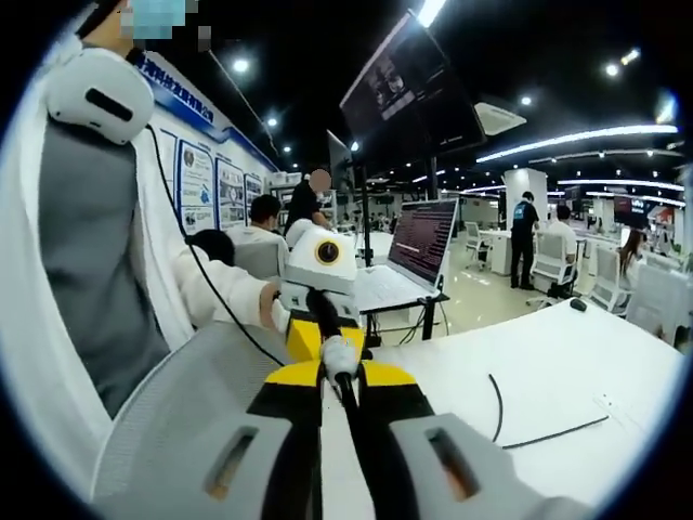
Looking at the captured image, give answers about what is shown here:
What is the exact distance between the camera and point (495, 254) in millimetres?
3538

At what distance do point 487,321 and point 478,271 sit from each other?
208.0 centimetres

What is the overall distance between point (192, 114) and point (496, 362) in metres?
2.781

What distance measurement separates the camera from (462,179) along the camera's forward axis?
4.934 metres

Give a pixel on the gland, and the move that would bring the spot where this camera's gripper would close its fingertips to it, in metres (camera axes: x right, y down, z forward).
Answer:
(336, 355), offset (-0.009, -0.011, -0.010)

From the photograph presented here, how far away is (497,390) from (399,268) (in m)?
0.500

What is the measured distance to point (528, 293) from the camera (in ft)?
8.173

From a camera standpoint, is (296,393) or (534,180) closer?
(296,393)

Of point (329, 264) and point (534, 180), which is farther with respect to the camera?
point (534, 180)

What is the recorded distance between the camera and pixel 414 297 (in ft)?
1.803

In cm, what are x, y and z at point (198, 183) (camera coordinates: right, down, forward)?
(-149.3, -78.4, 186.5)

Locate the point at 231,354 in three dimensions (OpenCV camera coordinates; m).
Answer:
(-0.157, 0.127, 0.264)

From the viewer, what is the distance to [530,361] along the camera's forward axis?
40.6 cm

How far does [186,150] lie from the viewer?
5.250 ft

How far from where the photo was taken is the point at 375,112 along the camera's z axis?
633mm

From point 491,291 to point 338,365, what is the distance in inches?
133.14

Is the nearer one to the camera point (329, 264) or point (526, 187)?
point (329, 264)

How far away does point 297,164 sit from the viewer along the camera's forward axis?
15.117 ft
